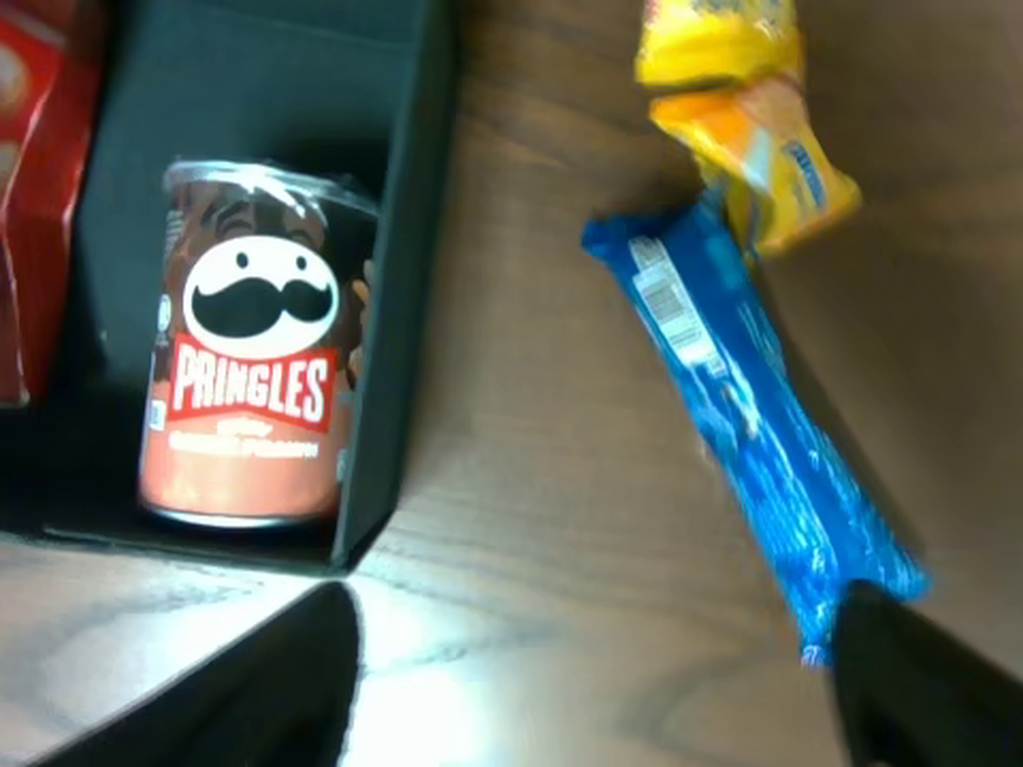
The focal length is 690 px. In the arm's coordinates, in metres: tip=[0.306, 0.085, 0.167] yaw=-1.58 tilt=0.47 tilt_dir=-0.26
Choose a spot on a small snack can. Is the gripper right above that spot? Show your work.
Small snack can: pixel (258, 350)
Where the gripper would land: (530, 481)
Error right in the image ≈ -0.079 m
Error up in the image ≈ 0.045 m
Image right, in the arm's axes = (cos(yaw), sin(yaw)) = (cos(-1.58), sin(-1.58)) = (-0.009, -1.000)
Image up, in the arm's axes = (-sin(yaw), cos(yaw)) = (1.000, -0.009)
Move = error right × image right + error up × image up = -0.079 × (-0.009, -1.000) + 0.045 × (1.000, -0.009) = (0.046, 0.079) m
Goal = tip + move = (0.306, 0.085) + (0.046, 0.079) = (0.352, 0.164) m
Distance to move = √(0.046² + 0.079²) = 0.091 m
Lined up (within 0.02 m)? 0.091 ≥ 0.02, so no
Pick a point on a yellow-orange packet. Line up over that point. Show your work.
Yellow-orange packet: pixel (742, 126)
Where the gripper would land: (530, 481)
Error right in the image ≈ 0.071 m
Error up in the image ≈ 0.128 m
Image right, in the arm's axes = (cos(yaw), sin(yaw)) = (cos(-1.58), sin(-1.58)) = (-0.009, -1.000)
Image up, in the arm's axes = (-sin(yaw), cos(yaw)) = (1.000, -0.009)
Move = error right × image right + error up × image up = 0.071 × (-0.009, -1.000) + 0.128 × (1.000, -0.009) = (0.127, -0.072) m
Goal = tip + move = (0.306, 0.085) + (0.127, -0.072) = (0.433, 0.013) m
Distance to move = √(0.127² + (-0.072)²) = 0.146 m
Lined up already (within 0.02 m)? 0.146 ≥ 0.02, so no
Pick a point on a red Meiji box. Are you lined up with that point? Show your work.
Red Meiji box: pixel (3, 54)
Where the gripper would land: (530, 481)
Error right in the image ≈ -0.160 m
Error up in the image ≈ 0.134 m
Image right, in the arm's axes = (cos(yaw), sin(yaw)) = (cos(-1.58), sin(-1.58)) = (-0.009, -1.000)
Image up, in the arm's axes = (-sin(yaw), cos(yaw)) = (1.000, -0.009)
Move = error right × image right + error up × image up = -0.160 × (-0.009, -1.000) + 0.134 × (1.000, -0.009) = (0.135, 0.159) m
Goal = tip + move = (0.306, 0.085) + (0.135, 0.159) = (0.441, 0.244) m
Distance to move = √(0.135² + 0.159²) = 0.209 m
Lined up (within 0.02 m)? 0.209 ≥ 0.02, so no
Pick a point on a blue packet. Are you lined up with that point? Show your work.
Blue packet: pixel (670, 252)
Where the gripper would land: (530, 481)
Error right in the image ≈ 0.045 m
Error up in the image ≈ 0.082 m
Image right, in the arm's axes = (cos(yaw), sin(yaw)) = (cos(-1.58), sin(-1.58)) = (-0.009, -1.000)
Image up, in the arm's axes = (-sin(yaw), cos(yaw)) = (1.000, -0.009)
Move = error right × image right + error up × image up = 0.045 × (-0.009, -1.000) + 0.082 × (1.000, -0.009) = (0.082, -0.046) m
Goal = tip + move = (0.306, 0.085) + (0.082, -0.046) = (0.388, 0.039) m
Distance to move = √(0.082² + (-0.046)²) = 0.094 m
Lined up (within 0.02 m)? 0.094 ≥ 0.02, so no
